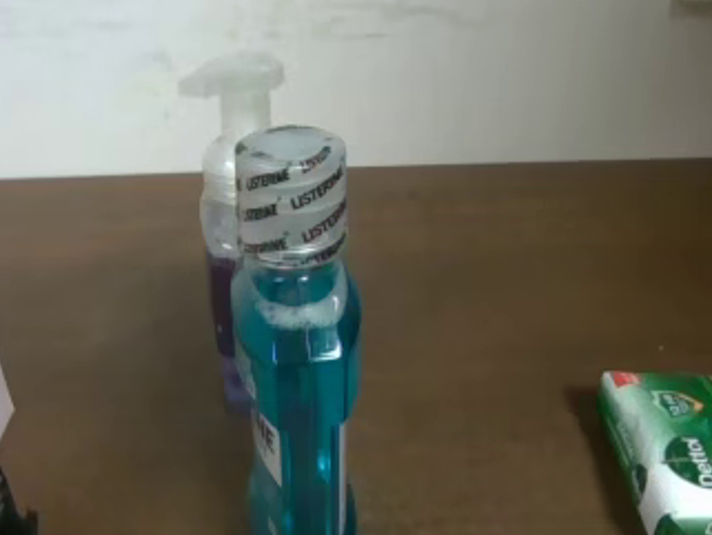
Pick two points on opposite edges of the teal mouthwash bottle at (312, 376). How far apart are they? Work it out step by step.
Actual size ≈ 3.4 cm
Edges: (242, 376), (358, 376)
Size in the image = 358 - 242 = 116 px
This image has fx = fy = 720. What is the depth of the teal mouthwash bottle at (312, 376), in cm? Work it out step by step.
Distance = focal length · actual size / size in the image = 720 · 3.4 / 116 = 21.1 cm
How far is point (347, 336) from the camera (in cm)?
20.9
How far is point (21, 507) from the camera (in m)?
0.306
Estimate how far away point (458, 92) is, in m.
0.623
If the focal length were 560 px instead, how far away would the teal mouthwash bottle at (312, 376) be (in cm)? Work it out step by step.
Distance = focal length · actual size / size in the image = 560 · 3.4 / 116 = 16.4 cm
